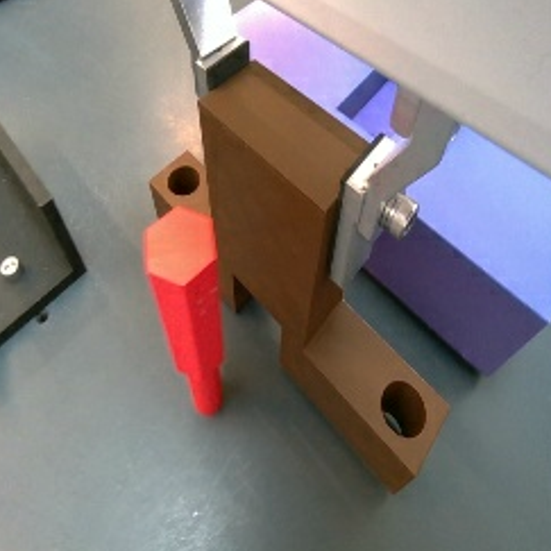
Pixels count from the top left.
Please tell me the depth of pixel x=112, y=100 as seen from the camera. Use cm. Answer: Maybe 28.1 centimetres.
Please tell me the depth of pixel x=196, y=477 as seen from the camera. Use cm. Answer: Maybe 17.0 centimetres.
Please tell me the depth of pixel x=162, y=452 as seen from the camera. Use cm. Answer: Maybe 17.3 centimetres.
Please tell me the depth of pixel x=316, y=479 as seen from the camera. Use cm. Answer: Maybe 17.4 centimetres.
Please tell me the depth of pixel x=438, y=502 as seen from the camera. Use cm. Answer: Maybe 17.4 centimetres.
